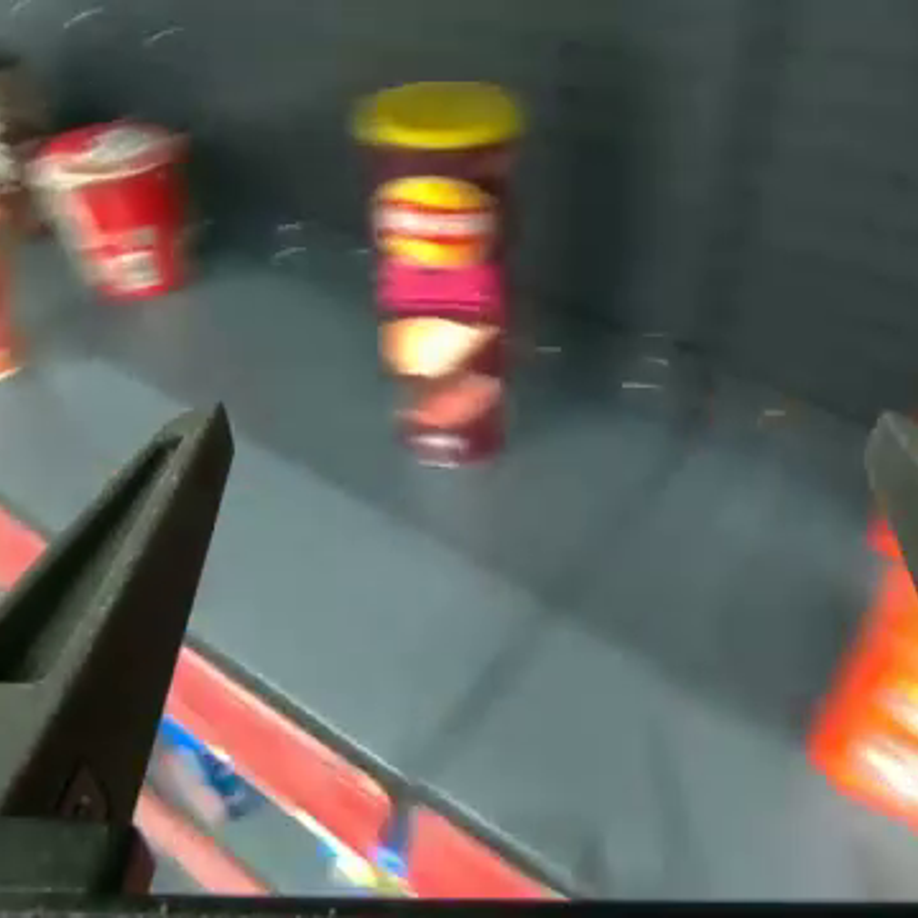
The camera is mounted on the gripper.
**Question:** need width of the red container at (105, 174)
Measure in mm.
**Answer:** About 93 mm.

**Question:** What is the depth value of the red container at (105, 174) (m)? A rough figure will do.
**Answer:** About 0.57 m.

